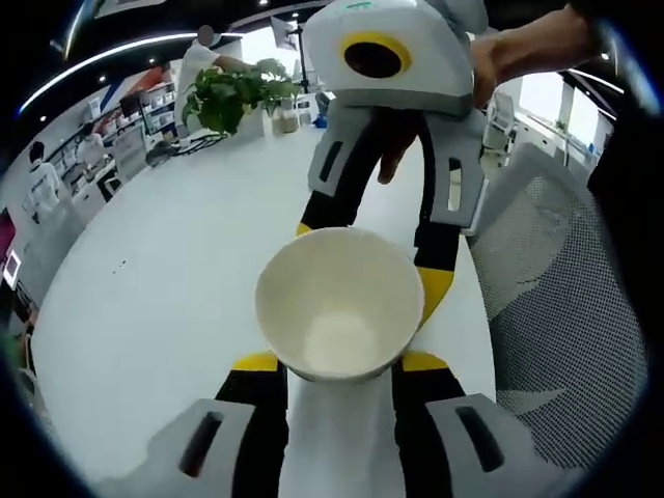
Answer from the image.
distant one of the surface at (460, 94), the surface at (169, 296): the surface at (169, 296)
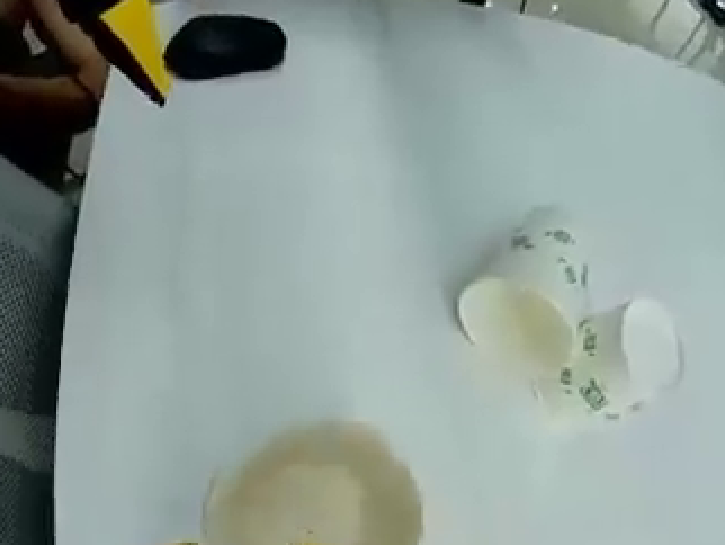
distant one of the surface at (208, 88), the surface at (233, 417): the surface at (208, 88)
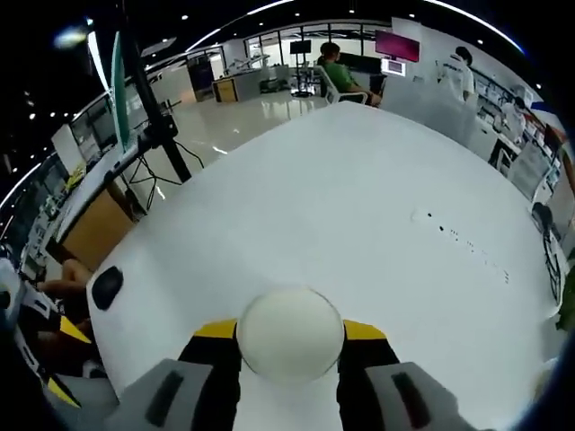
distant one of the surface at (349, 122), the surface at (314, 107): the surface at (314, 107)
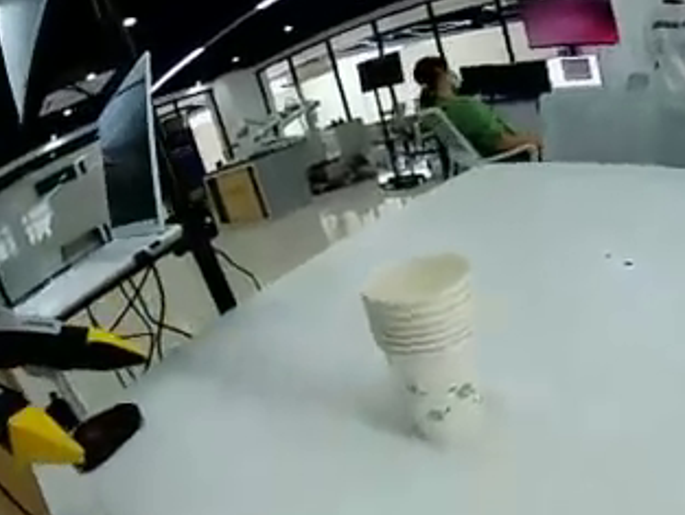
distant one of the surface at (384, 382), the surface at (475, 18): the surface at (475, 18)
